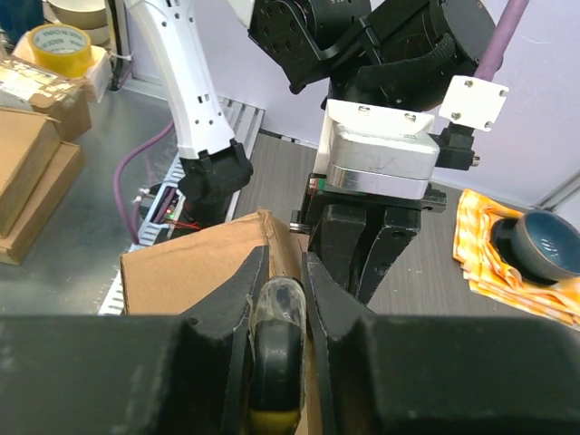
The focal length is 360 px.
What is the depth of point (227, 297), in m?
0.09
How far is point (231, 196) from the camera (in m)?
0.61
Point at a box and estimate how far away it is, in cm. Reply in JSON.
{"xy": [63, 169], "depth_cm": 52.2}
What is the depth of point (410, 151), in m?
0.13
